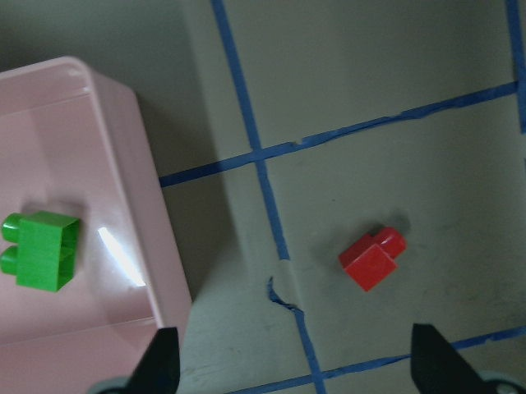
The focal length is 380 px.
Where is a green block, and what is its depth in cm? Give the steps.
Pixel: (41, 262)
Endpoints: (33, 287), (42, 211)
Span in the image = √((42 − 33)² + (287 − 211)²) = 77 px
Actual span ≈ 6.9 cm
Depth = focal length × actual span ÷ span in the image = 380 × 6.9 ÷ 77 = 34.1 cm
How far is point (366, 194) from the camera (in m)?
0.354
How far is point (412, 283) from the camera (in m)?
0.371
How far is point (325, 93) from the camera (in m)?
0.334
